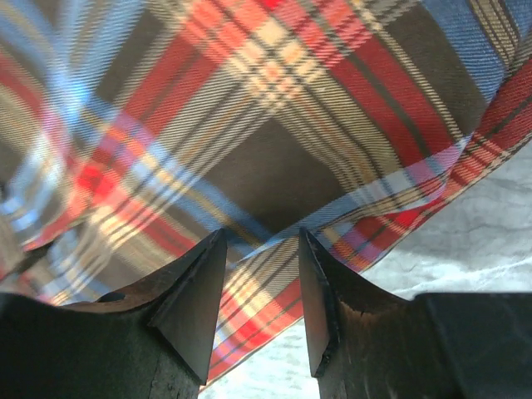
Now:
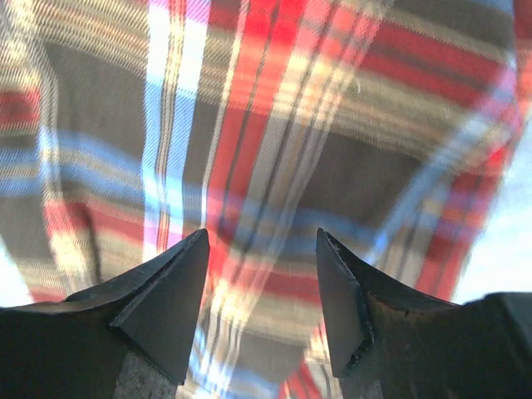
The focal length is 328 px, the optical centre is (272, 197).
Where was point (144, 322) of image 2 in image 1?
on the gripper
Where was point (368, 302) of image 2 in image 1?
on the gripper
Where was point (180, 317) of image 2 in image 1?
on the gripper
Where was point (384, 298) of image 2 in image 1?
on the gripper
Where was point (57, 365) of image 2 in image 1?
on the gripper
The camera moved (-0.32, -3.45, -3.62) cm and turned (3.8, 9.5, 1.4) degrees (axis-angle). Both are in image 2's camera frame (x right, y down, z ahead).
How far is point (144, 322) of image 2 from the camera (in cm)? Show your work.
Same point in image 1: it moves with the camera, so can't triangulate
Depth ≈ 7.7 cm
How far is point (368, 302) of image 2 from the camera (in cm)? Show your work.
Same point in image 1: it moves with the camera, so can't triangulate
Depth ≈ 7.0 cm
